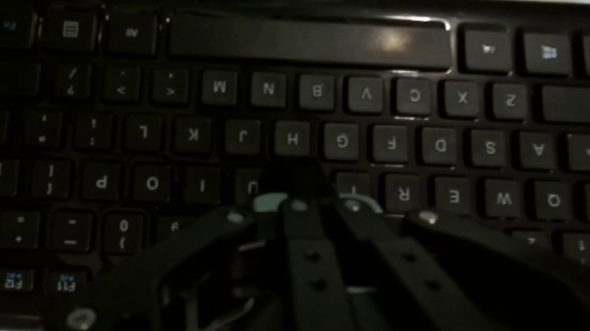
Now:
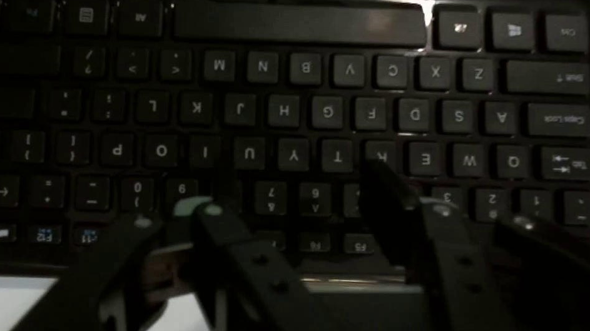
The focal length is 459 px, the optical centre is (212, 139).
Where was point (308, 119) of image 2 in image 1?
[320, 149]
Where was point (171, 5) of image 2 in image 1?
[166, 19]
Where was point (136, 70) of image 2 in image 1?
[125, 92]
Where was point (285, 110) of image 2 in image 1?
[294, 138]
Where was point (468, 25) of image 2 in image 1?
[498, 46]
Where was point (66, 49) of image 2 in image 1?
[46, 67]
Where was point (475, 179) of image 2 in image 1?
[511, 220]
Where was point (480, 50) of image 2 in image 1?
[511, 74]
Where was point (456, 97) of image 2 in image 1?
[486, 126]
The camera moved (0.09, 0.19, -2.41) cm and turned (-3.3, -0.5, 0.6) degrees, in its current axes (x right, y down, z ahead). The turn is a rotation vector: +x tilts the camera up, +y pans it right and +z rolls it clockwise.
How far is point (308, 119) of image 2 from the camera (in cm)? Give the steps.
In image 1: (320, 149)
Lens distortion: small
Without the rotation = (320, 149) rotated by (3.3, 0.5, -0.6) degrees = (324, 121)
Shift in x = 324 - 308 = 16 px
Pixels from centre = 324 - 212 = 112 px
Depth = (focal length · move right - pixels from centre · move ahead) / shift = (459 · 0.09 - 112 · (-2.41)) / 16 = (41.31 - (-269.92)) / 16 = 311.23 / 16 = 19.5 cm
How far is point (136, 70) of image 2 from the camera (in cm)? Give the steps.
In image 1: (125, 92)
Lens distortion: small
Without the rotation = (125, 92) rotated by (3.3, 0.5, -0.6) degrees = (128, 66)
Shift in x = 128 - 136 = -8 px, too small to triangulate
Estimated depth ≈ 19.8 cm
